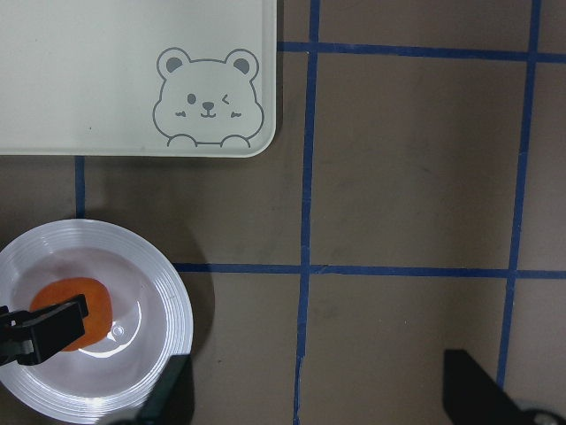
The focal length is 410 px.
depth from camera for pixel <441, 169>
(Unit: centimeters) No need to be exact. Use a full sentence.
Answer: The z-distance from the camera to pixel <441, 169> is 45 centimeters.
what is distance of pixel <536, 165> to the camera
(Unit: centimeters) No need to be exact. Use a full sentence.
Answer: Along the camera's viewing axis, pixel <536, 165> is 45 centimeters out.
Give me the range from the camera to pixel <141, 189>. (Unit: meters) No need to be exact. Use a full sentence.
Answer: The depth of pixel <141, 189> is 0.44 meters.
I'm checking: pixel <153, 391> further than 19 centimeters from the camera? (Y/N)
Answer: N
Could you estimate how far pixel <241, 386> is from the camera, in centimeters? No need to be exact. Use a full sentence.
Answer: Seen from the camera, pixel <241, 386> lies at a depth of 47 centimeters.
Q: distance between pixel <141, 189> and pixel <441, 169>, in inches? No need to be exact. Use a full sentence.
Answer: The actual distance between pixel <141, 189> and pixel <441, 169> is close to 13 inches.
